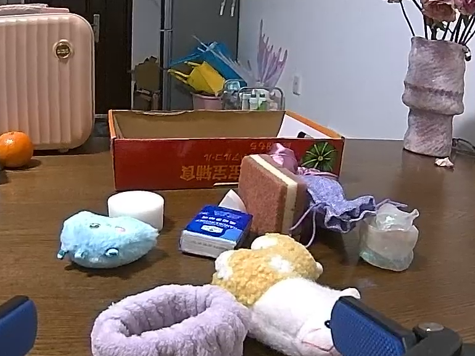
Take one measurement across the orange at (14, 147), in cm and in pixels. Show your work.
True span ≈ 6.0 cm
Endpoints: (11, 130), (18, 168)
Span in the image = √((18 - 11)² + (168 - 130)²) = 39 px
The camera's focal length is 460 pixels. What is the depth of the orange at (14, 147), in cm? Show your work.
Distance = focal length · true span / span in the image = 460 · 6.0 / 39 = 70.8 cm
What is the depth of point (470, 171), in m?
0.763
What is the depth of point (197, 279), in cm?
39.6
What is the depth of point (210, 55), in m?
2.883
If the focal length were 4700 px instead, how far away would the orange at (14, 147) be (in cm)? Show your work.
Distance = focal length · true span / span in the image = 4700 · 6.0 / 39 = 723.1 cm
